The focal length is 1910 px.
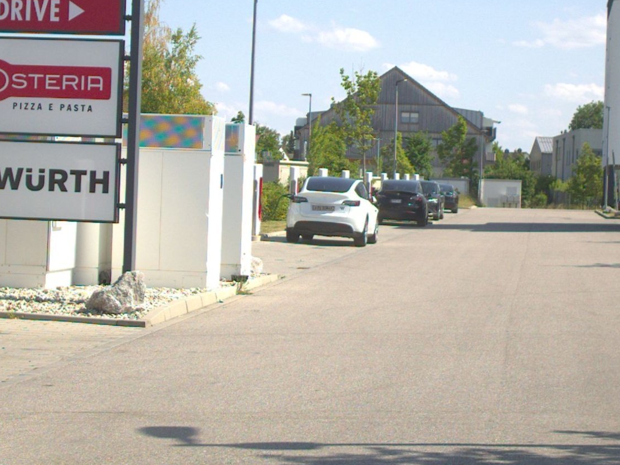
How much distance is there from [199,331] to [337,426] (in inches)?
292

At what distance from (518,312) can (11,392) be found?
943 centimetres

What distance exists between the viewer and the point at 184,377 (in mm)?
14925

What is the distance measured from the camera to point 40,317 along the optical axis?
2010 centimetres

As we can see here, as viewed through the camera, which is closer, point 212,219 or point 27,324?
point 27,324

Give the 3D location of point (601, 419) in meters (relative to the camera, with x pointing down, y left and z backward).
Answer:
(1.21, -1.90, -12.54)

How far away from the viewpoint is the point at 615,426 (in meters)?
12.3

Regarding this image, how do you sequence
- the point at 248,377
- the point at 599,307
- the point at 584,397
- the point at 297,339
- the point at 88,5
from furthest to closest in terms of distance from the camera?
the point at 599,307 > the point at 88,5 > the point at 297,339 > the point at 248,377 > the point at 584,397

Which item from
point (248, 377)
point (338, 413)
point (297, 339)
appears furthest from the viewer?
point (297, 339)

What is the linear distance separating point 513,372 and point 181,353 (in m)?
3.08

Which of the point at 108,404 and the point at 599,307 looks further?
the point at 599,307

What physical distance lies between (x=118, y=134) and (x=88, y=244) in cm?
316

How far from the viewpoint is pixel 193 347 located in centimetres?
1759

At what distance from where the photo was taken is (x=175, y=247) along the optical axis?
24.5 meters

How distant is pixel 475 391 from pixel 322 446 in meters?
3.27

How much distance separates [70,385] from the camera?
14.2 meters

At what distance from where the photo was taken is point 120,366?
15.8m

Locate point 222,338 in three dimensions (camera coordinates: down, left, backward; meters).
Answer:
(1.03, 0.85, -18.60)

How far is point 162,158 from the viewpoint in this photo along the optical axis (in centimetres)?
2447

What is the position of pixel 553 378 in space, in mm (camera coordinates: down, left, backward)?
(1150, -1929, -15166)

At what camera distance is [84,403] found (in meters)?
13.1

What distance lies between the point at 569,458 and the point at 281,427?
1962 mm

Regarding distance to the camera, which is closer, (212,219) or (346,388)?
(346,388)
